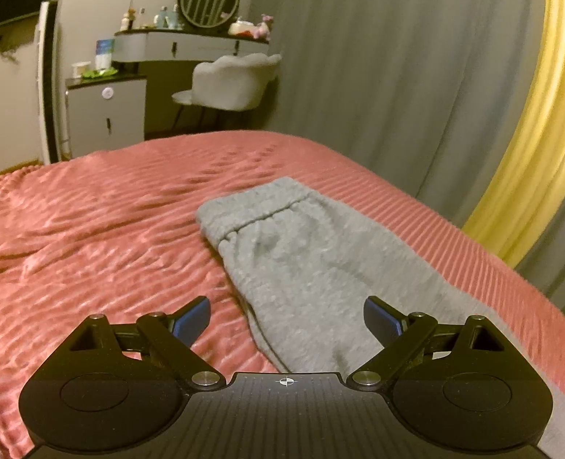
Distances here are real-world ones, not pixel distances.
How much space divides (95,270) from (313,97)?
4.674 feet

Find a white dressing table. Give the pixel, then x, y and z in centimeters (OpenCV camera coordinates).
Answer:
[190,46], at (-50.0, -99.2, 119.0)

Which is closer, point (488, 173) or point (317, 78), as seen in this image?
point (488, 173)

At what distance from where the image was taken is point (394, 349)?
0.072 m

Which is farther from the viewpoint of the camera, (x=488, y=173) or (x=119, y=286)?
(x=488, y=173)

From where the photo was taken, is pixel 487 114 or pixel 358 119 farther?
pixel 358 119

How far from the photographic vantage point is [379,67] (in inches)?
42.21

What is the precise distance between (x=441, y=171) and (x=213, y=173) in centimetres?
103.2

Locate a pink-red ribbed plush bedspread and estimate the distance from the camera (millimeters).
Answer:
[121, 230], 267 millimeters

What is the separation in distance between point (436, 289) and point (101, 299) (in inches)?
13.51

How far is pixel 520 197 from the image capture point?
0.826 meters

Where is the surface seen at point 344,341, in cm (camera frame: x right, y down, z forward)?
(5.2, 9.5, 21.7)

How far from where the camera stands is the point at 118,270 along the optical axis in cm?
23.0

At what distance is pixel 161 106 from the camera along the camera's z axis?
1.278 metres

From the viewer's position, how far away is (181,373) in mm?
62

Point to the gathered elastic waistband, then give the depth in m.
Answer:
[256, 215], 0.278 m

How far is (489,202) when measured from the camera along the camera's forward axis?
3.068ft

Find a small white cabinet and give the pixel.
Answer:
[106, 109]

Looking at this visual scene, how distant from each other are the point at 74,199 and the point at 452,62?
1314 mm

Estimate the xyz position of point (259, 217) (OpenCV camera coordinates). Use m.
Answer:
(-0.023, -0.012, 0.278)

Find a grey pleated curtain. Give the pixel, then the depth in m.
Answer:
(394, 84), 1.050 m

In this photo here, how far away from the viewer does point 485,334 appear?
71 millimetres

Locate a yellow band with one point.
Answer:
[522,157]
